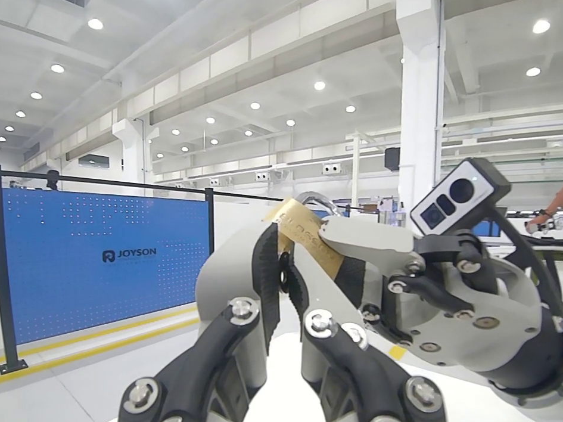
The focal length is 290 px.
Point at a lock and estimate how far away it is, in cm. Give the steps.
Location: (305, 233)
Opposite edges: (271, 217), (335, 250)
Size in the image = sqrt((335 - 271)^2 + (250 - 217)^2) = 72 px
Real size: about 3.9 cm
Distance from the camera = focal length * real size / size in the image = 290 * 3.9 / 72 = 15.7 cm
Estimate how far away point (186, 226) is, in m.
2.45
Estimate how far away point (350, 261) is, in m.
0.16
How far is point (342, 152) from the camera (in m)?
6.35
